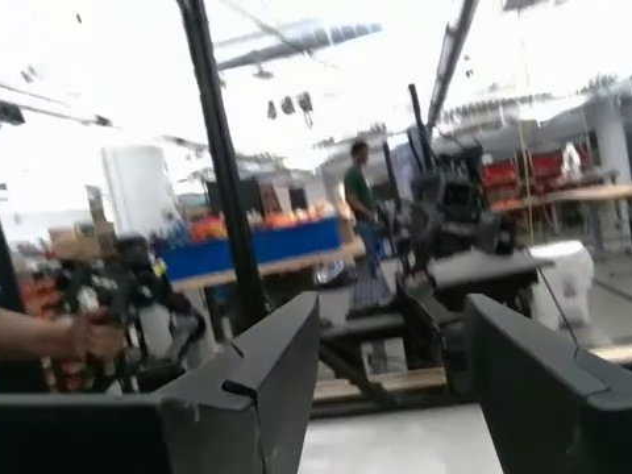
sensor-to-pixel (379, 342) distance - 1.10 metres
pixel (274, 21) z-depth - 3.19 metres
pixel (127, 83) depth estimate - 3.54 metres
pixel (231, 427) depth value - 0.05 metres
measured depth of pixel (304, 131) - 4.27 metres
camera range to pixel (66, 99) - 3.45 metres
